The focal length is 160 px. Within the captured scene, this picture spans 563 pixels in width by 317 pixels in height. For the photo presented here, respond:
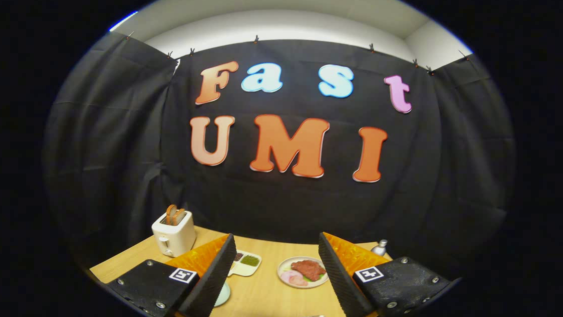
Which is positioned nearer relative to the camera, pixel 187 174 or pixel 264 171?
pixel 264 171

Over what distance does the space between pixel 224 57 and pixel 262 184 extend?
0.95 meters

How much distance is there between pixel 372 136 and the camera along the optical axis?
715 millimetres

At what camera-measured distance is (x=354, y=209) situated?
0.75 m

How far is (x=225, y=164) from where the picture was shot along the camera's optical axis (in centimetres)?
85.7

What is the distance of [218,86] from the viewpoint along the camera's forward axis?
845 millimetres

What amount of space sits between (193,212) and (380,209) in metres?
1.16

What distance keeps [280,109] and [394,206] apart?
0.85 metres

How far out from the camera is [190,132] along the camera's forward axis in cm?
89.5

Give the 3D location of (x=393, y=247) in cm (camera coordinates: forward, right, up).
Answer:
(71.4, 72.5, -63.0)

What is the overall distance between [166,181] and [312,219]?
97.0 cm

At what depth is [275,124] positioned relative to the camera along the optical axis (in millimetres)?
791

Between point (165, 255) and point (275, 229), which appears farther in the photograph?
point (275, 229)

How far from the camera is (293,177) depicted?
31.29 inches

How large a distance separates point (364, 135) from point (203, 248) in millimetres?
805

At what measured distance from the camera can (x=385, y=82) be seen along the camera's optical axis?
2.229 feet

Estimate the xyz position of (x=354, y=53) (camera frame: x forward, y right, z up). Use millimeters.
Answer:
(700, 430, 718)

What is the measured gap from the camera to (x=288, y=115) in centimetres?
78.0

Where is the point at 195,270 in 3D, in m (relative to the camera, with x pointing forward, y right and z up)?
(0.071, -0.057, -0.083)

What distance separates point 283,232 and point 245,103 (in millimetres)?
836
